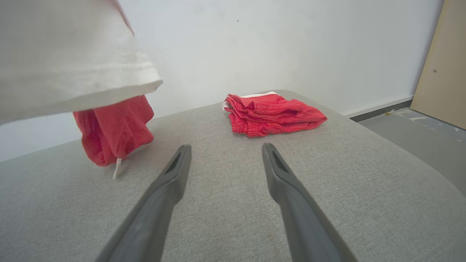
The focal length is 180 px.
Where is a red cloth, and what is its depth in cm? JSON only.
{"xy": [264, 115], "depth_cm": 30.6}
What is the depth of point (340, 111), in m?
0.86
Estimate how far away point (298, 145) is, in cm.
29.8
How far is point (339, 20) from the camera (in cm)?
65.7
